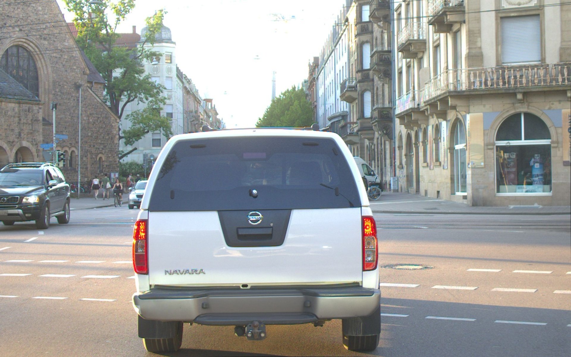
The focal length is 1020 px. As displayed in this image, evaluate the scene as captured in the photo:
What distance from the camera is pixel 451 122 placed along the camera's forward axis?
47.8 metres

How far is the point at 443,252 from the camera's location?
16.7 metres

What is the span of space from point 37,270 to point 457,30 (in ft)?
110

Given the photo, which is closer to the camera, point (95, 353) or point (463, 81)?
point (95, 353)

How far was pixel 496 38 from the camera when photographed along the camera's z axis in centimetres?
4136

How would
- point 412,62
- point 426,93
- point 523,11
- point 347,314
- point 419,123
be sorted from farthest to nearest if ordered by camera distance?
1. point 412,62
2. point 419,123
3. point 426,93
4. point 523,11
5. point 347,314

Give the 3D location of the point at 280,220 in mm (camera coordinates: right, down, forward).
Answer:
(-21, 310, 6902)

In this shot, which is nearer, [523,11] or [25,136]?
[523,11]

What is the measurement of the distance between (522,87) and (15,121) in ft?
127

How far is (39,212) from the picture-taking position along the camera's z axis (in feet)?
88.9

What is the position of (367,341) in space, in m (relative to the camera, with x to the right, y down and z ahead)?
(0.62, 1.22, 7.56)

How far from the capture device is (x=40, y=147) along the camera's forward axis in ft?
231

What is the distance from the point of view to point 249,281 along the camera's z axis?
6.92 meters

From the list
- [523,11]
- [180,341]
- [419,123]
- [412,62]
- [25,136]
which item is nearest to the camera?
[180,341]

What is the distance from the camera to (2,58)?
77.6 m

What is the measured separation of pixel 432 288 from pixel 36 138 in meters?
60.8

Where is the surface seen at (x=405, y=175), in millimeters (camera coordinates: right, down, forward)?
(7633, 32, 63636)

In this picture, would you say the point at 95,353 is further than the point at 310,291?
Yes

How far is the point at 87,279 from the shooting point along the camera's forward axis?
13701 mm

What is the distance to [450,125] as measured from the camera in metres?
48.5

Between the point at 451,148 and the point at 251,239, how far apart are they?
4222cm

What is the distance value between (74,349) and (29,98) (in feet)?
207

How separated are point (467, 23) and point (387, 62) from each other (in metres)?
21.4
